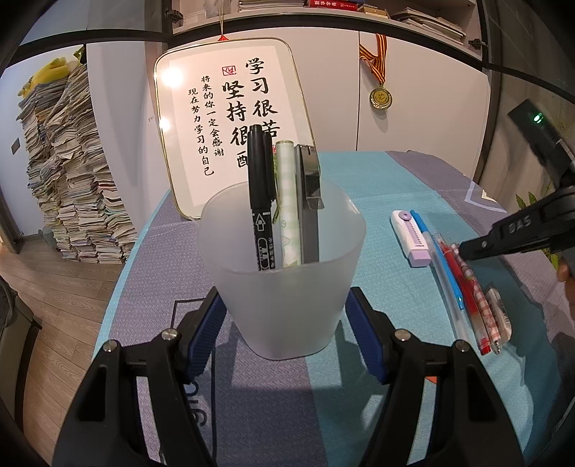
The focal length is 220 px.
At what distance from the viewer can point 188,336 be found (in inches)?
2.90

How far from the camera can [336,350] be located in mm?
133

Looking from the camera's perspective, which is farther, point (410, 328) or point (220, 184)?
point (220, 184)

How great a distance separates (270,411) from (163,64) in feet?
1.228

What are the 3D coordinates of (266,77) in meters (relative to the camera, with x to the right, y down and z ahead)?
(-0.029, -0.211, 0.240)

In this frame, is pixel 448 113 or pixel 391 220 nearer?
pixel 391 220

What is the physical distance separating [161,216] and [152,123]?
0.377 m

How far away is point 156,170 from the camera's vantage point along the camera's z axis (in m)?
0.534

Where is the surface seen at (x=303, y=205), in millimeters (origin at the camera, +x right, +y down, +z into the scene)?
(7, -14, 105)

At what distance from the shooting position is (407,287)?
16.7 centimetres

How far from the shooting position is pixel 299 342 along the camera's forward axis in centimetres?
10.9

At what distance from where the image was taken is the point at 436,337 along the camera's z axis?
0.127 meters

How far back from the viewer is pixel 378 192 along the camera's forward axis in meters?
0.291

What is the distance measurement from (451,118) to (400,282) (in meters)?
0.688

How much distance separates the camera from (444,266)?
0.563ft

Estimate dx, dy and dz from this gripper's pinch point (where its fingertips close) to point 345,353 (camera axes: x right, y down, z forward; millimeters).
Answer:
(39, 46, 0)

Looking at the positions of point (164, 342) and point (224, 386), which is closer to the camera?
point (164, 342)

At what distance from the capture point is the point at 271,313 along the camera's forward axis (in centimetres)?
8.5

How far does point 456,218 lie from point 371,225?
0.140 meters

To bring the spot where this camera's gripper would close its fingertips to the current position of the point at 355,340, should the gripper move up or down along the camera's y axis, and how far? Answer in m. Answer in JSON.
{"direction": "down", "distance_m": 0.039}

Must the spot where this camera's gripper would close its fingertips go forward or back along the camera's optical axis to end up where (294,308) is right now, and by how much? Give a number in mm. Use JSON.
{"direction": "back", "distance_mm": 46}

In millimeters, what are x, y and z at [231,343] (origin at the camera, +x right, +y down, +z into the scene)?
(-40, 77, 139)

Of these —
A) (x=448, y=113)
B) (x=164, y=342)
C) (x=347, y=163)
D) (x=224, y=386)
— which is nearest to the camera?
(x=164, y=342)

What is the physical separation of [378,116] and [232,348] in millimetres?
637

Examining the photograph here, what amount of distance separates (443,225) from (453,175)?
0.689ft

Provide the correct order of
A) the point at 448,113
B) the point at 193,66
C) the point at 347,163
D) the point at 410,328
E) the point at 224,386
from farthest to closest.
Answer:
the point at 448,113, the point at 347,163, the point at 193,66, the point at 410,328, the point at 224,386

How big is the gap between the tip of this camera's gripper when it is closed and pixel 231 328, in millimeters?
57
